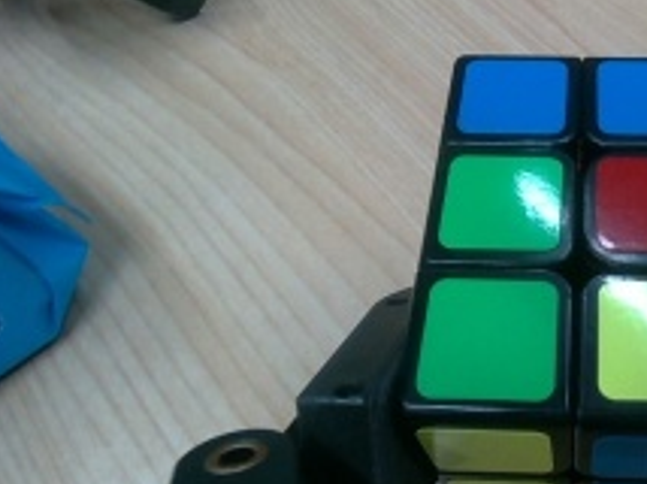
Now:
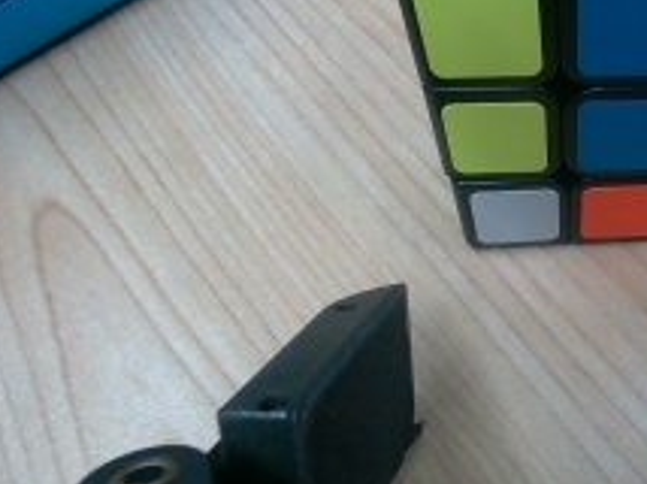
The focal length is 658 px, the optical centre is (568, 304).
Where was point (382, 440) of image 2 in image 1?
on the gripper
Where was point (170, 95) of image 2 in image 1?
out of view
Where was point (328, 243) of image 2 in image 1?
out of view
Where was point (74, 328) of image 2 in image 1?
out of view
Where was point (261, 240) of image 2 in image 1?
out of view
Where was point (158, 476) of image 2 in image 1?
on the gripper
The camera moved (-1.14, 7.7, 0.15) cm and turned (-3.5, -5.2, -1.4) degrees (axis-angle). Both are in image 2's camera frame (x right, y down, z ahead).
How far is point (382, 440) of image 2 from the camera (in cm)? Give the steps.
Same point in image 1: it moves with the camera, so can't triangulate
Depth ≈ 7.7 cm
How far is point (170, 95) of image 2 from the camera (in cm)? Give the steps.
Same point in image 1: out of view, so can't triangulate
Depth ≈ 13.8 cm
